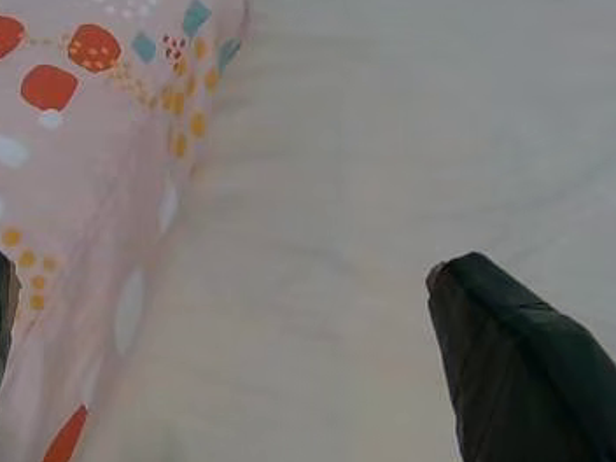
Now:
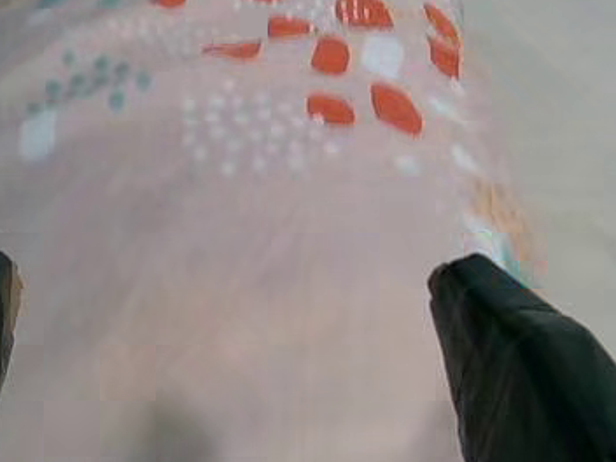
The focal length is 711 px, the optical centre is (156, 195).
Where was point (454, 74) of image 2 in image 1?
[56, 104]
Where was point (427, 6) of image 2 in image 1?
[86, 26]
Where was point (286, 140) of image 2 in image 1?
out of view
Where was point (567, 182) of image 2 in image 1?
[349, 197]
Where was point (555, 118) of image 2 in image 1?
[375, 121]
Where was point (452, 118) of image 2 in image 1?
[4, 156]
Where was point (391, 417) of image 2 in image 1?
out of view
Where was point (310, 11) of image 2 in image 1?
out of view
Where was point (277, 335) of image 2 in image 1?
out of view
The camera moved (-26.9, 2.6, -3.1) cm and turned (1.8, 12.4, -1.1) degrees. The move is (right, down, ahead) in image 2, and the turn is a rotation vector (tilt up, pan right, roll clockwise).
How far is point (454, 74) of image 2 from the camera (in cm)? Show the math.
Match in image 1: (56, 104)
Lens distortion: small
With the camera's turn undone = (56, 104) rotated by (-1.8, -12.4, 1.1) degrees = (-106, 119)
Shift in x = -106 - 454 = -560 px
Pixels from centre = -106 - 156 = -262 px
Depth = (focal length * move right - pixels from centre * move ahead) / shift = (711 * (-26.9) - (-262) * (-3.1)) / (-560) = (-19125.9 - 812.2) / (-560) = -19938.1 / (-560) = 35.6 cm
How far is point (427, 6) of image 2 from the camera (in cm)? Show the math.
Match in image 1: (86, 26)
Lens distortion: small
With the camera's turn undone = (86, 26) rotated by (-1.8, -12.4, 1.1) degrees = (-71, 39)
Shift in x = -71 - 427 = -498 px
Pixels from centre = -71 - 156 = -227 px
Depth = (focal length * move right - pixels from centre * move ahead) / shift = (711 * (-26.9) - (-227) * (-3.1)) / (-498) = (-19125.9 - 703.7) / (-498) = -19829.6 / (-498) = 39.8 cm
